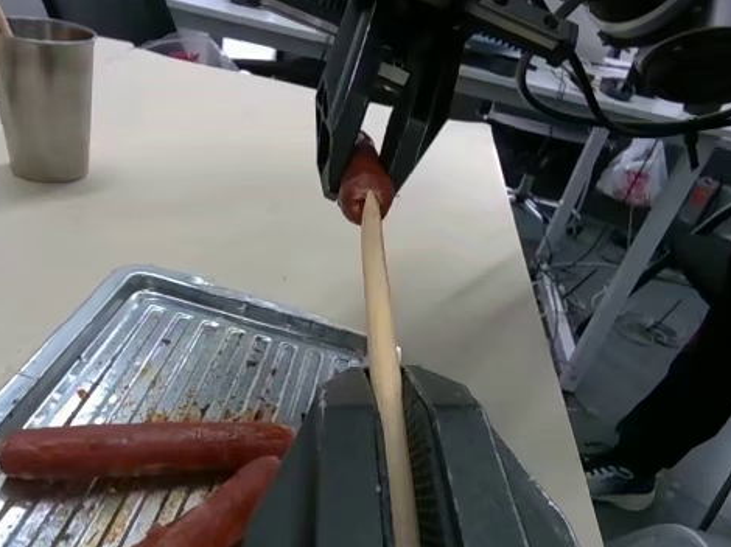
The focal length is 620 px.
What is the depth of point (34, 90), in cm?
38.1
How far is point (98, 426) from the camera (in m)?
0.209
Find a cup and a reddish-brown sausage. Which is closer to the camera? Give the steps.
Cup: pixel (41, 67), depth ≈ 37.4 cm
Reddish-brown sausage: pixel (125, 449), depth ≈ 20.5 cm
Comparison: 20.5 < 37.4
Closer: reddish-brown sausage
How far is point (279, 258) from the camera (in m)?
0.373
